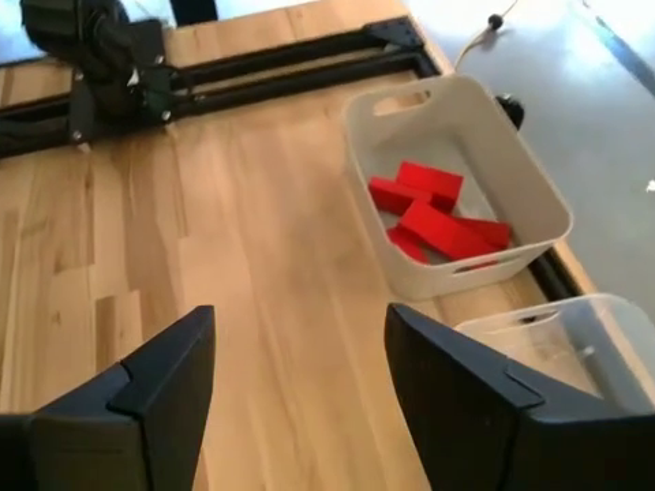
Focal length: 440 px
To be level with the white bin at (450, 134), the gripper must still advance 39 centimeters.
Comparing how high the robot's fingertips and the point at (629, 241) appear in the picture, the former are lower.
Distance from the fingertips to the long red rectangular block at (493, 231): 36 centimeters.
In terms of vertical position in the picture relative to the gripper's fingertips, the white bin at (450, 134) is further up.
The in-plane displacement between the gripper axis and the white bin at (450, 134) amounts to 19 centimeters to the right and 0 centimeters up.
